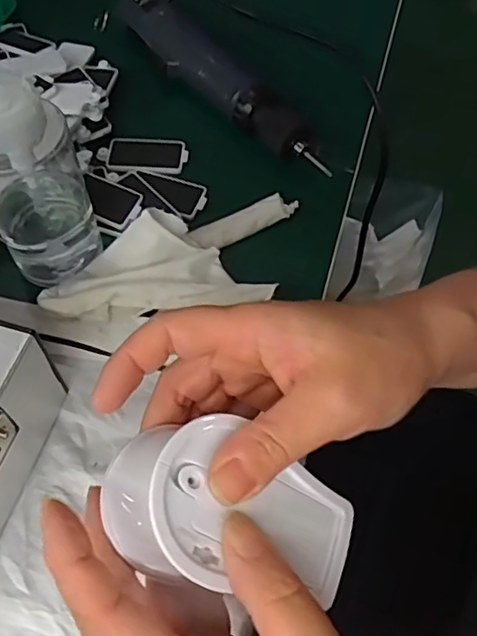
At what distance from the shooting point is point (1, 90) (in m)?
0.301

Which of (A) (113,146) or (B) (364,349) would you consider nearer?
(B) (364,349)

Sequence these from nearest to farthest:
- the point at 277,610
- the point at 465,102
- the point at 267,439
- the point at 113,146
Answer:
1. the point at 277,610
2. the point at 267,439
3. the point at 113,146
4. the point at 465,102

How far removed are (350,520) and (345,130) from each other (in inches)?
12.89

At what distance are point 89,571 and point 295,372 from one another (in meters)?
0.105

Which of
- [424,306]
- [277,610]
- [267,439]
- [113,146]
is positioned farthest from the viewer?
[113,146]

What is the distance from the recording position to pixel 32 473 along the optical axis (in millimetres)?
331

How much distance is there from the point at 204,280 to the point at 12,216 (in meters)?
0.144

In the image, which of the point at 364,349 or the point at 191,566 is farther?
the point at 364,349

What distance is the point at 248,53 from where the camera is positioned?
48.5cm

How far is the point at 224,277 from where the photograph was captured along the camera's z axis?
39.1 cm

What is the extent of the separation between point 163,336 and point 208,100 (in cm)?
30.3

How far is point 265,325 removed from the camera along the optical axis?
232mm

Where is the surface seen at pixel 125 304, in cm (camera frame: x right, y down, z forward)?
(-7.3, -0.9, 37.1)

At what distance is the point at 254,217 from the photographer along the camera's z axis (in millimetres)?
420

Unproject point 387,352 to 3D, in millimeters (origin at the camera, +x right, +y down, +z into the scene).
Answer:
(59, 14, 230)

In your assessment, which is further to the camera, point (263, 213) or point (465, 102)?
point (465, 102)

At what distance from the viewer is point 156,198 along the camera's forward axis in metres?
0.428

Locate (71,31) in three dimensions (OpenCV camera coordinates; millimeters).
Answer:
(-222, -380, 765)

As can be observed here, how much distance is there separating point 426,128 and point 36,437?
1807mm

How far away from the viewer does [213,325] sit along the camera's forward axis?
0.235 metres

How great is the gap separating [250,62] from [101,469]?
0.343 meters

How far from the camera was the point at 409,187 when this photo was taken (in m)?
0.904
